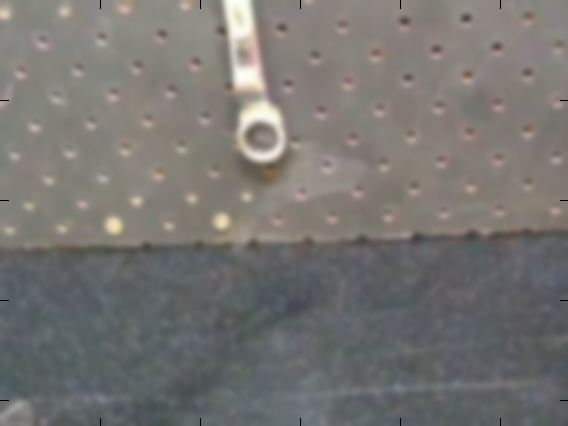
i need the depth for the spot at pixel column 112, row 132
~373 millimetres

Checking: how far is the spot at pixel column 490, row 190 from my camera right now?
~357 millimetres

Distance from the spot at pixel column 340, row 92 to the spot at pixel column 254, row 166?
~55 millimetres

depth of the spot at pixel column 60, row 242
~408 millimetres

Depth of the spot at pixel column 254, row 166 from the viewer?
~371 millimetres

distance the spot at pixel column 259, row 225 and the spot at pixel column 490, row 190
~110 millimetres

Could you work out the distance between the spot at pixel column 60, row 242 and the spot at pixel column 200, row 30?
~133 millimetres

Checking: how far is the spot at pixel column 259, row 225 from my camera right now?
~385 millimetres

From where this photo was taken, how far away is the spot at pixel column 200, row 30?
~341 millimetres

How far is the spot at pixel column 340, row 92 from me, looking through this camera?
~345 millimetres

